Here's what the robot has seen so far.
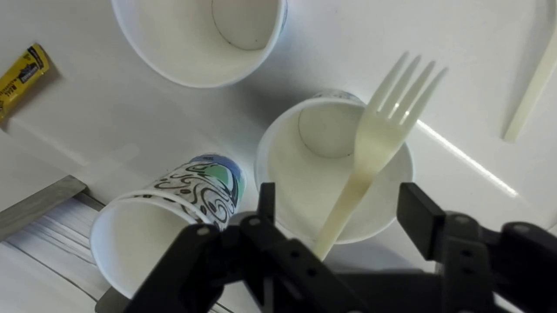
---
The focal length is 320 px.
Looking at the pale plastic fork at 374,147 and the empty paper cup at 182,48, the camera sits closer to the pale plastic fork.
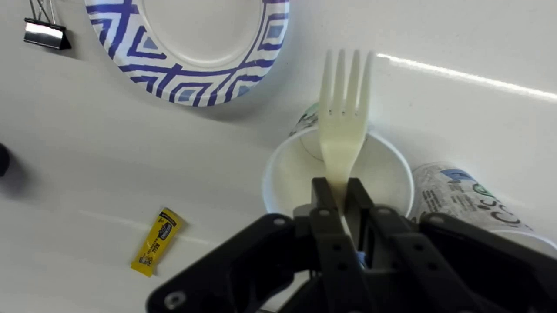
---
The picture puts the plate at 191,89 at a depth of 0.26 m.
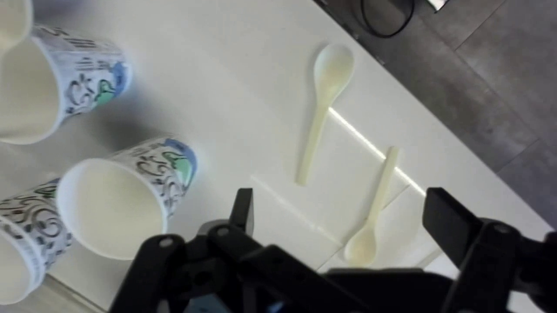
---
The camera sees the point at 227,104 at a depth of 0.33 m.
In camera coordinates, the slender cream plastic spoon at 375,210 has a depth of 0.34 m.
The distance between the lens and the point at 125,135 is 0.35 m.
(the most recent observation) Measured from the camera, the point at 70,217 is 0.26 m away.
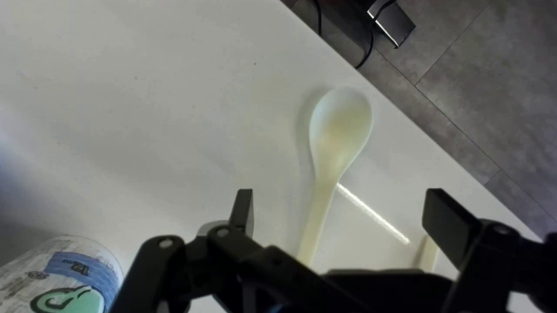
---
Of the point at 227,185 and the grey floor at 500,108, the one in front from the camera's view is the point at 227,185.
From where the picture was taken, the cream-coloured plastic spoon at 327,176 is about 0.20 m away.
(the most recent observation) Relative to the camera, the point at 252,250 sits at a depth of 0.10 m.
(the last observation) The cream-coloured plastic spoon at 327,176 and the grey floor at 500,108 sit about 1.10 m from each other.
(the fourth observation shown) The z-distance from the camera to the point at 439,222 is 0.15 m.
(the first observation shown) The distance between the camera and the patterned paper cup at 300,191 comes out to 0.22 m.
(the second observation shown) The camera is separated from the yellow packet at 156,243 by 0.37 m.
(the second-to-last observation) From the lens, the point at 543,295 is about 0.11 m away.
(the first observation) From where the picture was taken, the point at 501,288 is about 0.12 m away.
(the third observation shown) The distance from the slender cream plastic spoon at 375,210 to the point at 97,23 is 0.34 m.
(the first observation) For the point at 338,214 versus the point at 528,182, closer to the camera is the point at 338,214.
